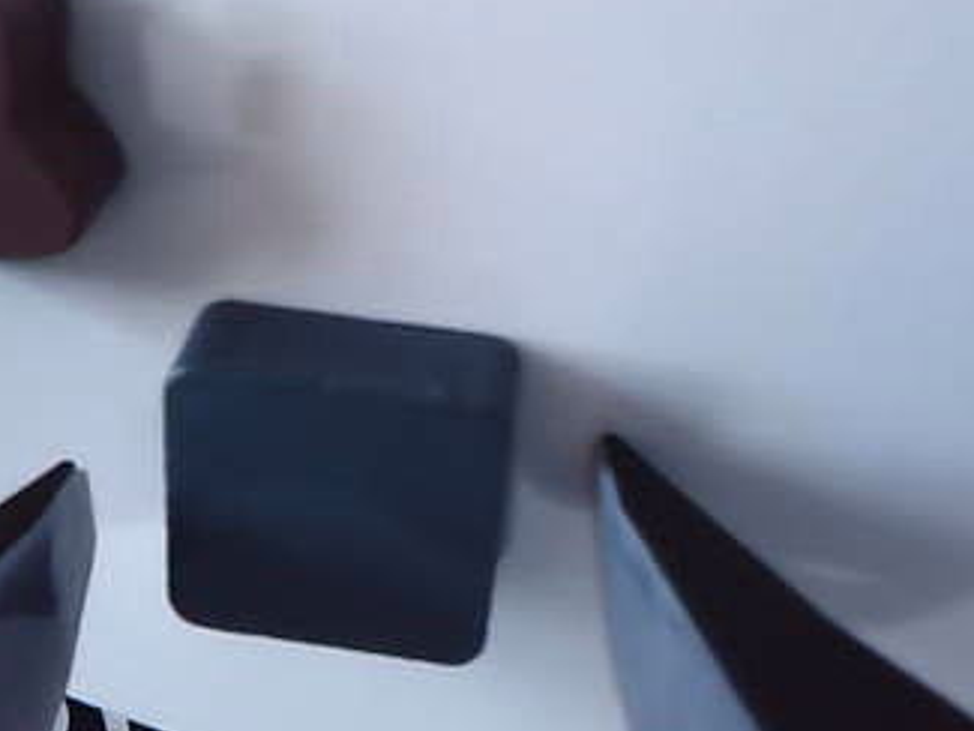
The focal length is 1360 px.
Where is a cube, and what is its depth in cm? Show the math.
Location: (337, 444)
Edge pixels: (166, 458), (505, 504)
Apparent size = √((505 - 166)² + (504 - 458)²) = 342 px
Physical size ≈ 3.0 cm
Depth = focal length · physical size / apparent size = 1360 · 3.0 / 342 = 11.9 cm
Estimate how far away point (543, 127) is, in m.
0.11
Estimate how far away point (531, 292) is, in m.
0.12
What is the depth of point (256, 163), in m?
0.12
